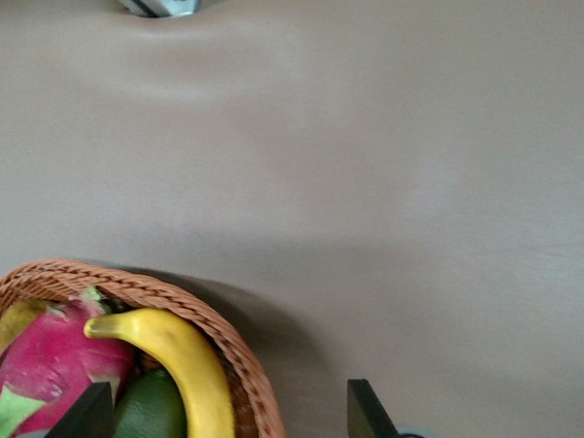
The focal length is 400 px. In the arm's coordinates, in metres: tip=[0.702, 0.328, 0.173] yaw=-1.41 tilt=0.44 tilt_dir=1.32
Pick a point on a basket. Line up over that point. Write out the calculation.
Basket: pixel (255, 399)
Spot straight below the gripper: (326, 328)
Offset right in the image ≈ -0.033 m
Offset up in the image ≈ -0.038 m
Image right, in the arm's axes = (cos(yaw), sin(yaw)) = (cos(-1.41), sin(-1.41)) = (0.160, -0.987)
Image up, in the arm's axes = (-sin(yaw), cos(yaw)) = (0.987, 0.160)
Move = offset right × image right + offset up × image up = -0.033 × (0.160, -0.987) + (-0.038) × (0.987, 0.160) = (-0.043, 0.026) m
Target = tip + move = (0.702, 0.328) + (-0.043, 0.026) = (0.659, 0.354) m
Distance to move = √((-0.043)² + 0.026²) = 0.050 m
Lined up already (within 0.02 m)? 0.050 ≥ 0.02, so no
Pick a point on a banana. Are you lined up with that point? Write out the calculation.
Banana: pixel (198, 399)
Spot straight below the gripper: (326, 328)
Offset right in the image ≈ -0.082 m
Offset up in the image ≈ -0.046 m
Image right, in the arm's axes = (cos(yaw), sin(yaw)) = (cos(-1.41), sin(-1.41)) = (0.160, -0.987)
Image up, in the arm's axes = (-sin(yaw), cos(yaw)) = (0.987, 0.160)
Move = offset right × image right + offset up × image up = -0.082 × (0.160, -0.987) + (-0.046) × (0.987, 0.160) = (-0.059, 0.074) m
Target = tip + move = (0.702, 0.328) + (-0.059, 0.074) = (0.643, 0.402) m
Distance to move = √((-0.059)² + 0.074²) = 0.095 m
Lined up (within 0.02 m)? 0.095 ≥ 0.02, so no
